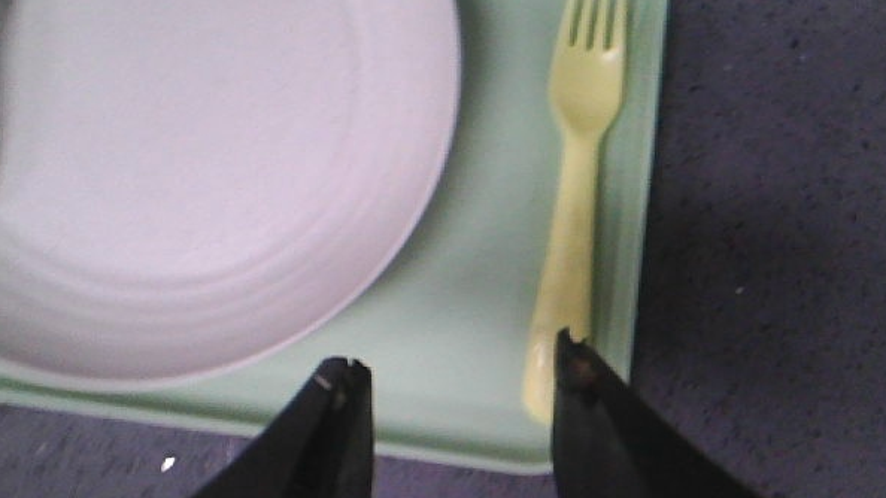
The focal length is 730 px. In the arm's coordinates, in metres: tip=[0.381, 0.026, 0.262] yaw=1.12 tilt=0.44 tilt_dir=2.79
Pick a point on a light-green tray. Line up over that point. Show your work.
Light-green tray: at (437, 328)
Going straight down, the gripper lands at: (479, 327)
Offset right in the picture ~ -0.015 m
Offset up in the picture ~ -0.001 m
Picture right, in the arm's axes = (cos(yaw), sin(yaw)) = (cos(1.12), sin(1.12)) = (0.436, 0.900)
Picture up, in the arm's axes = (-sin(yaw), cos(yaw)) = (-0.900, 0.436)
Move = offset right * picture right + offset up * picture up = -0.015 * (0.436, 0.900) + (-0.001) * (-0.900, 0.436) = (-0.006, -0.014) m
Target = tip + move = (0.381, 0.026) + (-0.006, -0.014) = (0.375, 0.012) m
Length of the move = sqrt((-0.006)**2 + (-0.014)**2) = 0.015 m
Lined up before the move (within 0.02 m)? 0.015 < 0.02, so yes
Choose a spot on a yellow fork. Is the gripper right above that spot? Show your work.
Yellow fork: at (586, 78)
Going straight down, the gripper lands at: (479, 327)
Offset right in the picture ~ 0.040 m
Offset up in the picture ~ 0.086 m
Picture right, in the arm's axes = (cos(yaw), sin(yaw)) = (cos(1.12), sin(1.12)) = (0.436, 0.900)
Picture up, in the arm's axes = (-sin(yaw), cos(yaw)) = (-0.900, 0.436)
Move = offset right * picture right + offset up * picture up = 0.040 * (0.436, 0.900) + 0.086 * (-0.900, 0.436) = (-0.060, 0.073) m
Target = tip + move = (0.381, 0.026) + (-0.060, 0.073) = (0.321, 0.099) m
Length of the move = sqrt((-0.060)**2 + 0.073**2) = 0.094 m
Lined up (within 0.02 m)? 0.094 >= 0.02, so no
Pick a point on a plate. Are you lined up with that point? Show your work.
Plate: at (225, 88)
Going straight down, the gripper lands at: (479, 327)
Offset right in the picture ~ -0.089 m
Offset up in the picture ~ 0.087 m
Picture right, in the arm's axes = (cos(yaw), sin(yaw)) = (cos(1.12), sin(1.12)) = (0.436, 0.900)
Picture up, in the arm's axes = (-sin(yaw), cos(yaw)) = (-0.900, 0.436)
Move = offset right * picture right + offset up * picture up = -0.089 * (0.436, 0.900) + 0.087 * (-0.900, 0.436) = (-0.117, -0.042) m
Target = tip + move = (0.381, 0.026) + (-0.117, -0.042) = (0.264, -0.016) m
Length of the move = sqrt((-0.117)**2 + (-0.042)**2) = 0.124 m
Lined up (within 0.02 m)? 0.124 >= 0.02, so no
